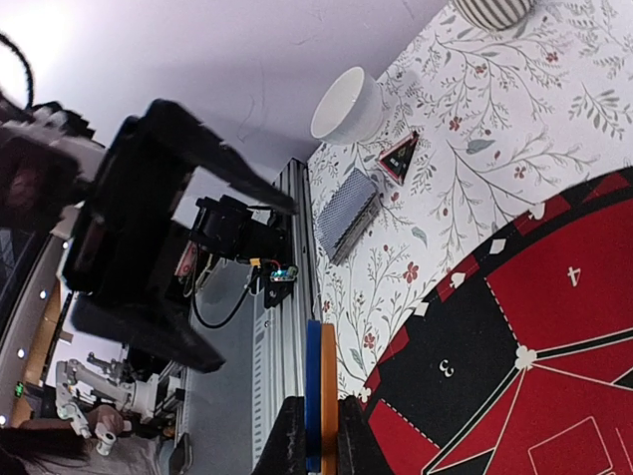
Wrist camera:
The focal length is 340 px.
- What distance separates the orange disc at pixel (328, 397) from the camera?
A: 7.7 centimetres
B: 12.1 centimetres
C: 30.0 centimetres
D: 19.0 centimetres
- A
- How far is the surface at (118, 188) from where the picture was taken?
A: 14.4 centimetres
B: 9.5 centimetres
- A
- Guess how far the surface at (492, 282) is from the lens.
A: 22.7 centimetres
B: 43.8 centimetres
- A
